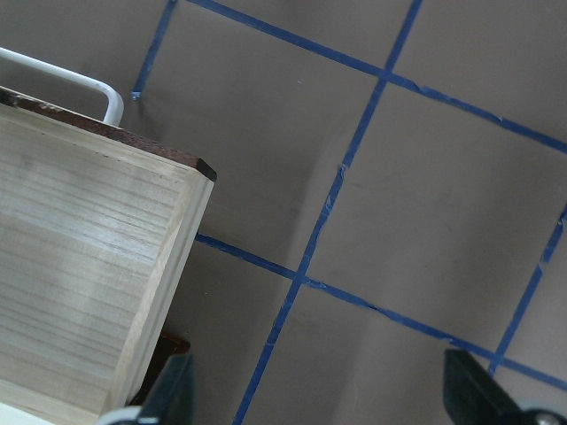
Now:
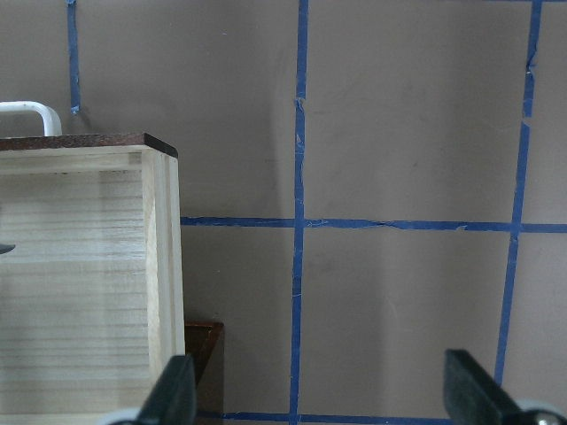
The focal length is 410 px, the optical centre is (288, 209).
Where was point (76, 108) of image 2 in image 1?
[137, 94]
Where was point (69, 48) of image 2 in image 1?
[152, 38]
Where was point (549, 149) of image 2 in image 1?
[553, 299]
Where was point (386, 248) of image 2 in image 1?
[371, 332]
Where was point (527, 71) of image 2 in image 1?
[559, 221]
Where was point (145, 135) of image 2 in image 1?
[199, 160]
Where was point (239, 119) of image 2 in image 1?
[281, 162]
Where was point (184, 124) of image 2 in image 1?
[229, 147]
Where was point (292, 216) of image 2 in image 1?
[295, 269]
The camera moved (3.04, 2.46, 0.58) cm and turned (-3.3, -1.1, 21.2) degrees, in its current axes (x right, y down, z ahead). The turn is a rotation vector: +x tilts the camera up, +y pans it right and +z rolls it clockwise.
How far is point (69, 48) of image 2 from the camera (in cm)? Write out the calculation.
Match in image 1: (152, 38)
Lens distortion: small
With the camera's turn undone = (152, 38) rotated by (3.3, 1.1, -21.2) degrees = (100, 72)
Shift in x = 100 - 69 = 31 px
Pixels from centre = 100 - 288 = -188 px
Depth = (focal length * move right - pixels from centre * move ahead) / shift = (410 * 3.04 - (-188) * 0.58) / 31 = (1246.4 - (-109.04)) / 31 = 1355.44 / 31 = 43.7 cm
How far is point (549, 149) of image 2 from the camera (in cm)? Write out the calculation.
Match in image 1: (553, 299)
Lens distortion: small
With the camera's turn undone = (553, 299) rotated by (3.3, 1.1, -21.2) degrees = (574, 172)
Shift in x = 574 - 549 = 25 px
Pixels from centre = 574 - 288 = 286 px
Depth = (focal length * move right - pixels from centre * move ahead) / shift = (410 * 3.04 - 286 * 0.58) / 25 = (1246.4 - 165.88) / 25 = 1080.52 / 25 = 43.2 cm
